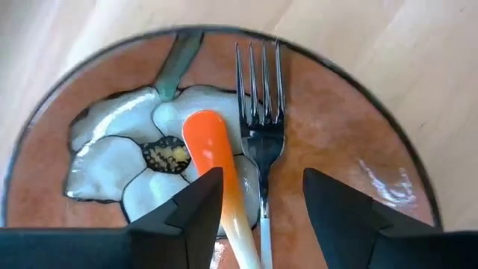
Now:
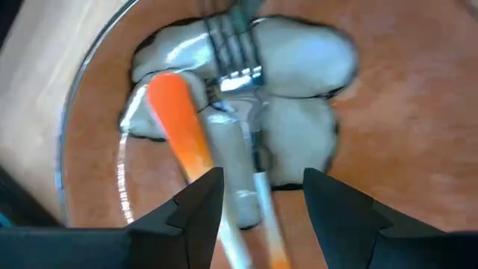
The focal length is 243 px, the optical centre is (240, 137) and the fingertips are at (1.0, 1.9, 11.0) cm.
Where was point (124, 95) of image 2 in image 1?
[67, 164]
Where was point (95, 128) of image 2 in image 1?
[40, 199]
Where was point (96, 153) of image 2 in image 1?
[42, 221]
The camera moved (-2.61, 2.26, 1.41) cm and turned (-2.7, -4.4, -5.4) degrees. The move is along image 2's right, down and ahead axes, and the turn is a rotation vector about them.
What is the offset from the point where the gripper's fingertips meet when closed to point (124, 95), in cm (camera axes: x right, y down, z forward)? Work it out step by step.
Match in image 1: (67, 164)
Lens distortion: small
With the camera's turn undone = (67, 164) rotated by (2.7, 4.4, 5.4) degrees = (93, 137)
Shift in y = 137 − 95 = 42 px
Pixels from centre = 137 − 137 = 0 px
Depth = (focal length × move down − pixels from centre × move ahead) / shift = (243 × 2.26 − 0 × 1.41) / 42 = (549.18 − 0) / 42 = 549.18 / 42 = 13.1 cm
Right of the camera = (x − centre x) × depth / focal length = (124 − 240) × 13.1 / 243 = -6.3 cm
Down from the camera = (y − centre y) × depth / focal length = (95 − 137) × 13.1 / 243 = -2.3 cm
Offset = (right, down, depth) − fingertips = (-6.3, -2.3, 13.1) − (1.0, 1.9, 11.0) = (-7.3, -4.2, 2.1) cm
Between the fingers? no
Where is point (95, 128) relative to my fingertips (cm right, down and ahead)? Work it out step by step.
Match in image 1: (40, 199)
Lens distortion: small
With the camera's turn undone = (40, 199) rotated by (2.7, 4.4, 5.4) degrees = (67, 167)
Shift in y = 167 − 128 = 39 px
Pixels from centre = 167 − 137 = 30 px
Depth = (focal length × move down − pixels from centre × move ahead) / shift = (243 × 2.26 − 30 × 1.41) / 39 = (549.18 − 42.3) / 39 = 506.88 / 39 = 13.0 cm
Right of the camera ≈ -7.9 cm
Down from the camera ≈ -0.4 cm
Offset = (right, down, depth) − fingertips = (-7.9, -0.4, 13.0) − (1.0, 1.9, 11.0) = (-8.9, -2.3, 2.0) cm
Between the fingers? no
